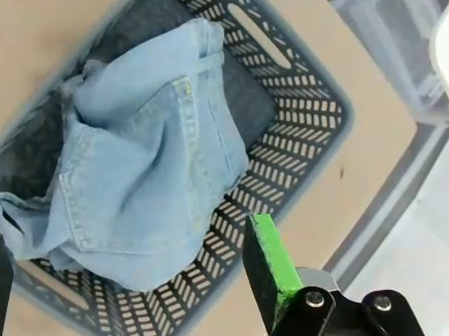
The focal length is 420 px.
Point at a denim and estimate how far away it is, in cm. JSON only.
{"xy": [152, 157], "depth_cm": 30.5}
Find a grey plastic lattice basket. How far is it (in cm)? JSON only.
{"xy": [291, 111], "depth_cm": 44.4}
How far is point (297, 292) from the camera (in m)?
0.098
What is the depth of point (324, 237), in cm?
52.2
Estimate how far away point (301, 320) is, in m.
0.088
